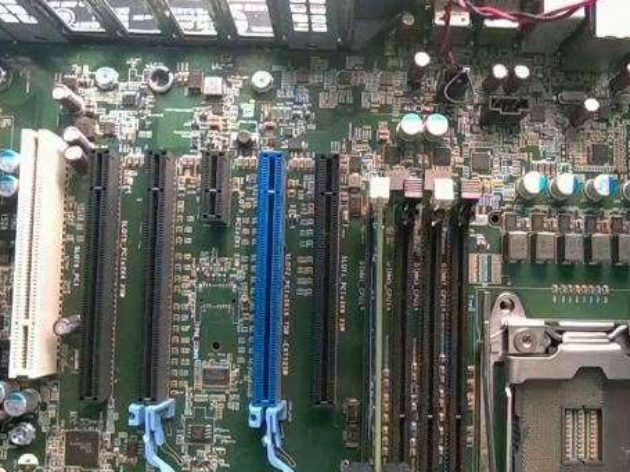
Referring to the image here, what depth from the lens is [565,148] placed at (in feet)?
0.68

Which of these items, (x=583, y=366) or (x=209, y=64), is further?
(x=209, y=64)

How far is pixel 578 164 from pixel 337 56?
0.335 feet

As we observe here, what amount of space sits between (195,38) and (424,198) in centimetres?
10.4

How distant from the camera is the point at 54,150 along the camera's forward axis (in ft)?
0.67

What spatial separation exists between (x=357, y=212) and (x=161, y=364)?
0.299 ft

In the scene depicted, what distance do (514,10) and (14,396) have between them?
0.23m

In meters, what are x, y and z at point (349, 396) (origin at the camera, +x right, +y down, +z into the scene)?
(0.013, 0.060, 0.199)

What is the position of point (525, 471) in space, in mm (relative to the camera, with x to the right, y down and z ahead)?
(77, 86, 190)

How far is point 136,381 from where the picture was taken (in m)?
0.20

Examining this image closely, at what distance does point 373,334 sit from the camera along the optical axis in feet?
0.65

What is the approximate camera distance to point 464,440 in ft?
0.64

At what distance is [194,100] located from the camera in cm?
21.5

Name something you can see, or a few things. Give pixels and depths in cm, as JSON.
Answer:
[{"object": "empty processor socket", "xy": [586, 424], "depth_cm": 19.1}]

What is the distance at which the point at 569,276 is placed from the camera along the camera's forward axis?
0.20 m

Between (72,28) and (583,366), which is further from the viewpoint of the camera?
(72,28)

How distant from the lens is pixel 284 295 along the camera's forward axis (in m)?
0.20
